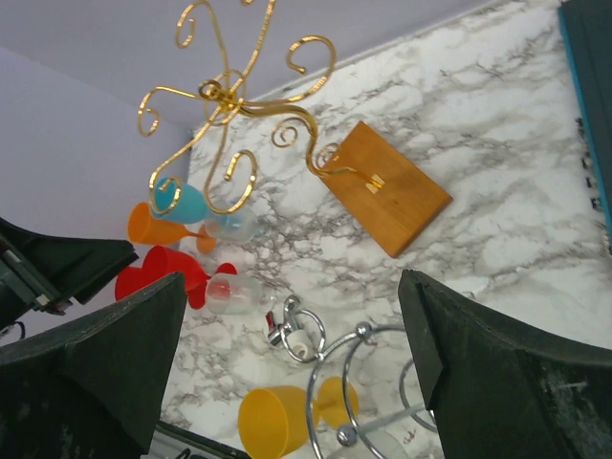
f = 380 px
In the photo, the yellow cup at pixel (273,427) is found to the left of the gripper.
The remaining forward travel before the fingers are even with the yellow cup at pixel (273,427) is 0.03 meters.
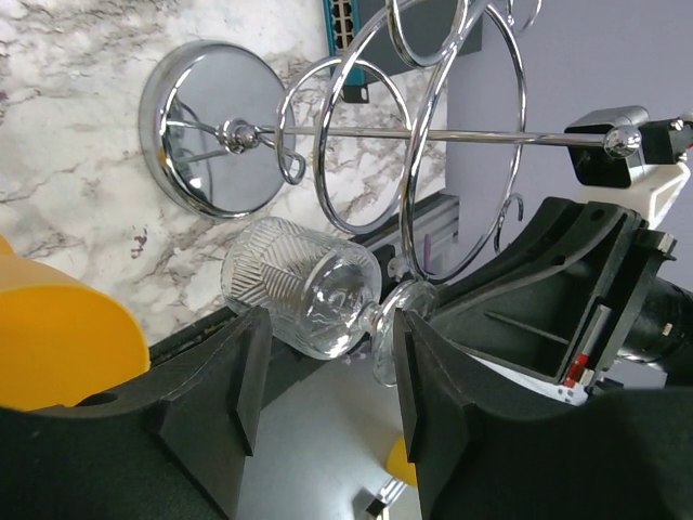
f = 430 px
In the photo, the yellow cup at pixel (73,343) is found to the left of the gripper.
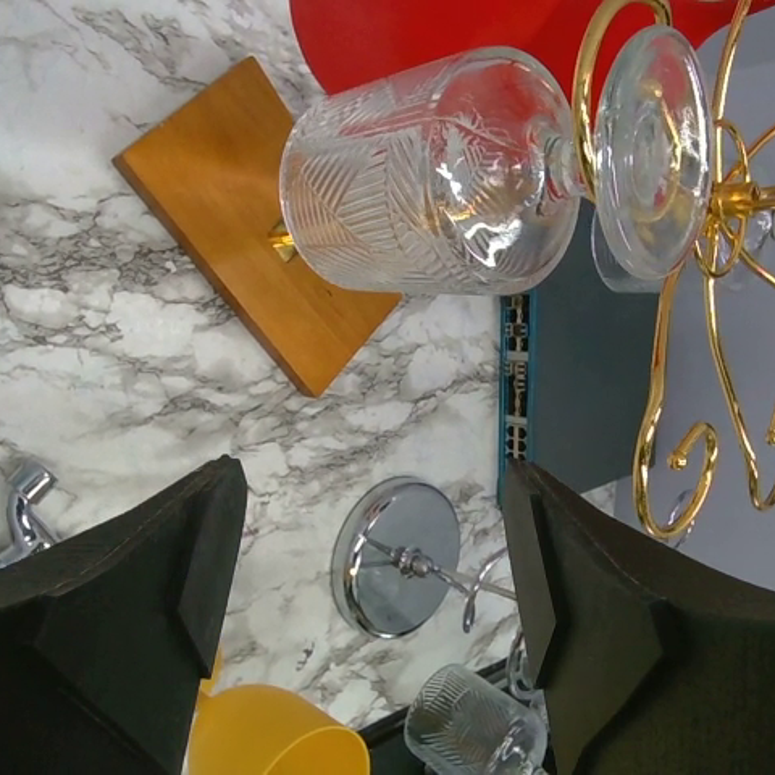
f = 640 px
In the photo, the yellow cup at pixel (254,730) is found to the left of the gripper.
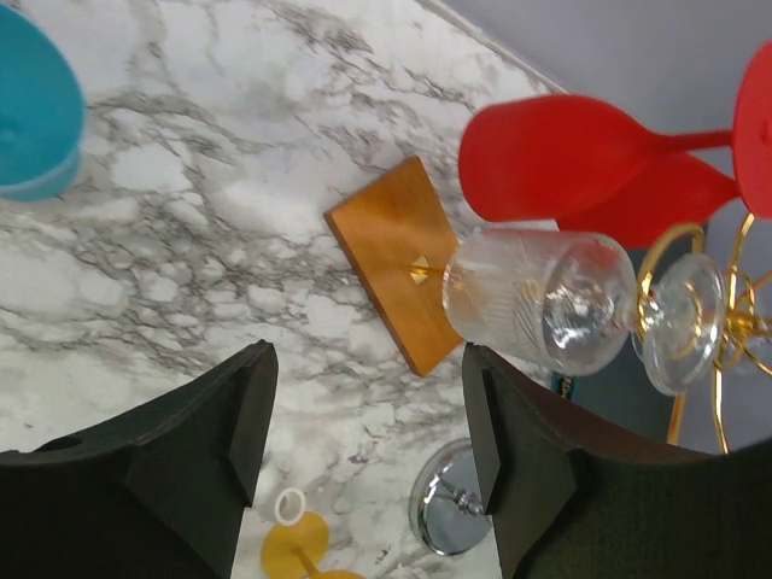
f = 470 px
In the photo, the bowl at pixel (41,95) is found to the left of the gripper.
